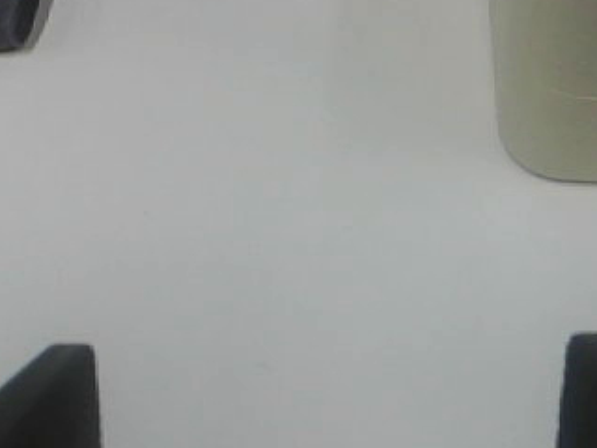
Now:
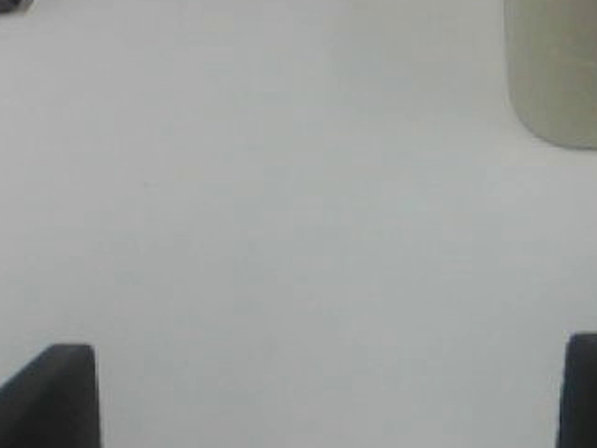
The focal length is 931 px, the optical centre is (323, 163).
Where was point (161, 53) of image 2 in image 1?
[162, 90]
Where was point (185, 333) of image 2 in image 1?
[183, 355]
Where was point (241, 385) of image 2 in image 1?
[238, 406]
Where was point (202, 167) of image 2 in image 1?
[200, 197]
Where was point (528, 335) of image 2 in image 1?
[519, 359]
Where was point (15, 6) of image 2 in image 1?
[21, 45]
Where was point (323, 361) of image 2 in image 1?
[318, 383]
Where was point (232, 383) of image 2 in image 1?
[228, 404]
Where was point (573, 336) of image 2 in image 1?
on the gripper
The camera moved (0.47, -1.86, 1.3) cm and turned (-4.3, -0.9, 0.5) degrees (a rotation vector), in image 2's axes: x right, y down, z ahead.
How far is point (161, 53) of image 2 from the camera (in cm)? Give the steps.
Match in image 1: (162, 90)
Lens distortion: small
With the camera's turn undone = (162, 90) rotated by (4.3, 0.9, -0.5) degrees = (175, 21)
Shift in y = 21 − 53 = -32 px
Pixels from centre = 21 − 163 = -142 px
Depth = (focal length × move down − pixels from centre × move ahead) ÷ shift = (931 × (-1.86) − (-142) × 1.3) ÷ (-32) = (-1731.66 − (-184.6)) ÷ (-32) = -1547.06 ÷ (-32) = 48.3 cm
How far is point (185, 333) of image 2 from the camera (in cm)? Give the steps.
Match in image 1: (183, 355)
Lens distortion: small
With the camera's turn undone = (183, 355) rotated by (4.3, 0.9, -0.5) degrees = (201, 284)
Shift in y = 284 − 333 = -49 px
Pixels from centre = 284 − 163 = 121 px
Depth = (focal length × move down − pixels from centre × move ahead) ÷ shift = (931 × (-1.86) − 121 × 1.3) ÷ (-49) = (-1731.66 − 157.3) ÷ (-49) = -1888.96 ÷ (-49) = 38.6 cm
